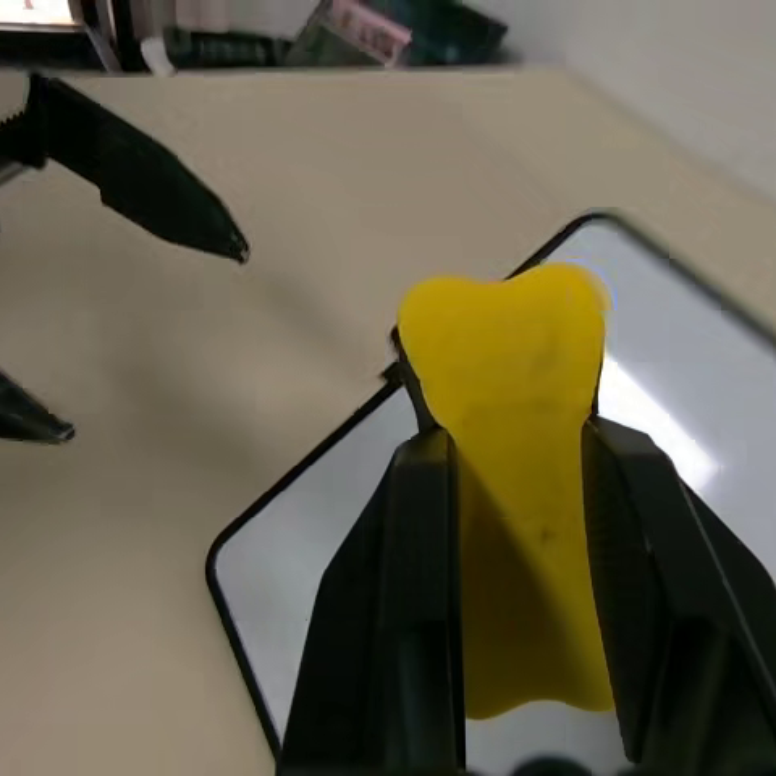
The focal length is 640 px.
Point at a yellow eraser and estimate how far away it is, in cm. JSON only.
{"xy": [508, 380], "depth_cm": 10.3}
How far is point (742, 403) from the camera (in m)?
0.188
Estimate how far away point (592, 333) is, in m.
0.105
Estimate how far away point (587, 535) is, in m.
0.097
